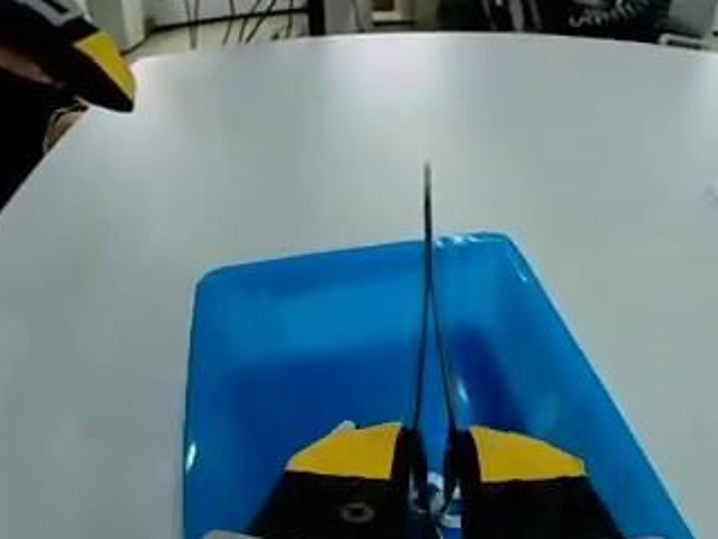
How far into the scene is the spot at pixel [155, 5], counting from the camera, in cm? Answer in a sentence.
The spot at pixel [155, 5] appears at a camera distance of 373.0 centimetres.
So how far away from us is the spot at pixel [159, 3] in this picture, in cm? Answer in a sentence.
Seen from the camera, the spot at pixel [159, 3] lies at a depth of 371.8 centimetres.
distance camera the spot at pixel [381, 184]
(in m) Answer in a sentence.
The camera is separated from the spot at pixel [381, 184] by 0.310 metres.
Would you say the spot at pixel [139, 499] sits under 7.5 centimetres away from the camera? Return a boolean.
false
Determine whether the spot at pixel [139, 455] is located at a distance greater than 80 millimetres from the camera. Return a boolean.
true
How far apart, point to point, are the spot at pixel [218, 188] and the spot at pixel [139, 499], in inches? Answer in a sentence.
As the crow flies, the spot at pixel [218, 188] to the spot at pixel [139, 499] is 8.5 inches.
